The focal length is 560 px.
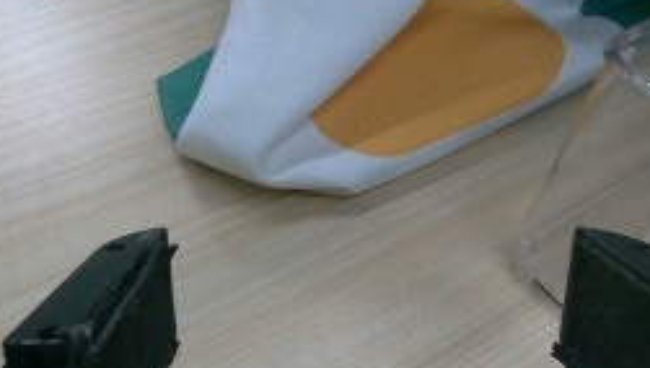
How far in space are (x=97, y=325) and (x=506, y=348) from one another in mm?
128

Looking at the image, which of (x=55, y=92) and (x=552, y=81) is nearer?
(x=552, y=81)

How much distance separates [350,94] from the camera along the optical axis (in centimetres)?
18.8

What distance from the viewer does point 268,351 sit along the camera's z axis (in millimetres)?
156

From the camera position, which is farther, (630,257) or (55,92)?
(55,92)

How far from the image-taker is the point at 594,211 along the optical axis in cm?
15.2

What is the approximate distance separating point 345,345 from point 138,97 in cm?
13.5

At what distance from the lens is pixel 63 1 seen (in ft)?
0.908

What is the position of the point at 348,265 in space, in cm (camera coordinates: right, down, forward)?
(0.8, 2.6, 17.9)

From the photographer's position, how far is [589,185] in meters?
0.149

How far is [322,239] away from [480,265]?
5.2 cm

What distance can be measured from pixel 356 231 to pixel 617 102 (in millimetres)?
89

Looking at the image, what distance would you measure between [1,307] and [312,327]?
0.091 m

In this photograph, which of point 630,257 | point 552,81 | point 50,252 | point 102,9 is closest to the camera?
point 630,257

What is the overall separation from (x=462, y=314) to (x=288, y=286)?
2.11 inches

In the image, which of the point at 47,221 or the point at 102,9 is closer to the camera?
the point at 47,221

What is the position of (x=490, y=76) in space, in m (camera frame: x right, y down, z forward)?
(0.058, -0.038, 0.201)

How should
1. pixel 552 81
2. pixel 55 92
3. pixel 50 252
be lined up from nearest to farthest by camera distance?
pixel 50 252
pixel 552 81
pixel 55 92

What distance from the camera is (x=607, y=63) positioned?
12.7cm

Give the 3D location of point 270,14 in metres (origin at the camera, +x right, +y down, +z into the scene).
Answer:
(-0.017, -0.053, 0.180)

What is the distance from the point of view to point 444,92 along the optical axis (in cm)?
19.6

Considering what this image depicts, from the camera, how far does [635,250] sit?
0.282ft

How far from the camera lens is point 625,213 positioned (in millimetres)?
143
